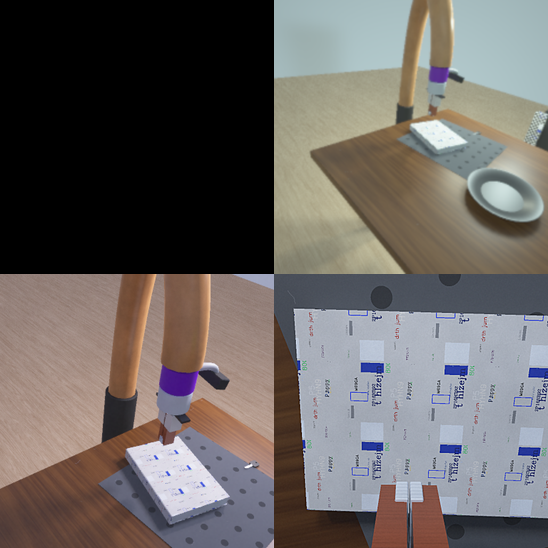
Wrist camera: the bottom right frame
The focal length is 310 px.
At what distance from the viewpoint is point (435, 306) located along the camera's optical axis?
0.691ft

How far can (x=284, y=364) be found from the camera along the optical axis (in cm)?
22.2

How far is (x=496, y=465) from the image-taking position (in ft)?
0.697

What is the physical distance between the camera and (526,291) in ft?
0.682

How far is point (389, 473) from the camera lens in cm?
21.5

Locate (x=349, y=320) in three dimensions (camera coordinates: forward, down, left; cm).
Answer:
(19.0, -5.5, 3.8)

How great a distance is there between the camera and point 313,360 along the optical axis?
19.6cm

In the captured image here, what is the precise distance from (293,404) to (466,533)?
17.2cm

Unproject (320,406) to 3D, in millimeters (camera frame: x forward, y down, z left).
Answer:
(203, -3, 60)

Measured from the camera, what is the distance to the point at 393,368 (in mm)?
197

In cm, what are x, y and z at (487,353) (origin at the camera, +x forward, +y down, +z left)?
(19.4, -3.6, -4.8)

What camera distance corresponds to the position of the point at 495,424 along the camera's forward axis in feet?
0.674

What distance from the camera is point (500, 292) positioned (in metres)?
0.208
